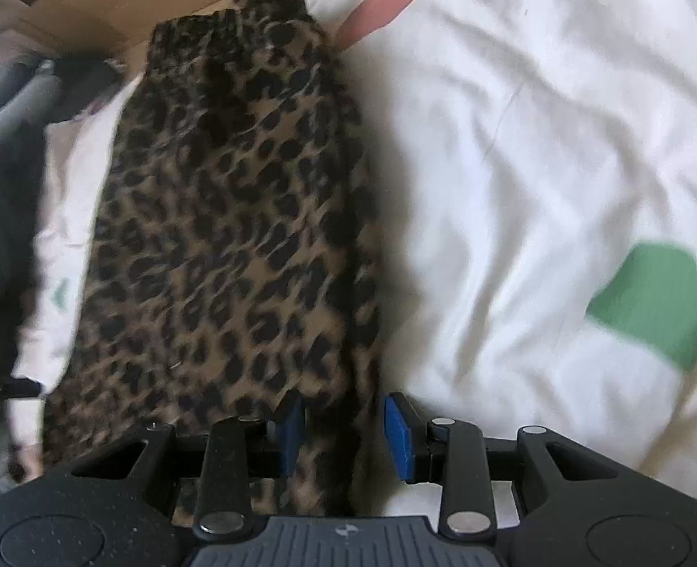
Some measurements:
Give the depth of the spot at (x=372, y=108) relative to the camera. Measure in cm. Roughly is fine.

22 centimetres

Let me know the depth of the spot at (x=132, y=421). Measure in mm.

256 millimetres

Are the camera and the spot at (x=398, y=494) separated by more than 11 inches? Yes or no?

no

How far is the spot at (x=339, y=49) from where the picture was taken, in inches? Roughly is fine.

10 inches

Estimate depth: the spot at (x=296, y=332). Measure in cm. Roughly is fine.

18 centimetres

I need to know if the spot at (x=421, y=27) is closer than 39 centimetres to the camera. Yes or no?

yes

